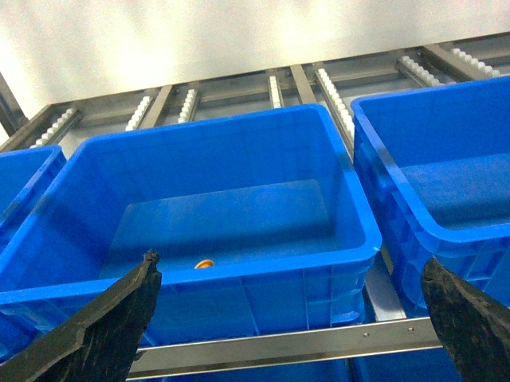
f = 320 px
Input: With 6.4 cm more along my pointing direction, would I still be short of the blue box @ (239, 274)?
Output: Yes.
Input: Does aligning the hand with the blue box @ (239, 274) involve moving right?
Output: No.
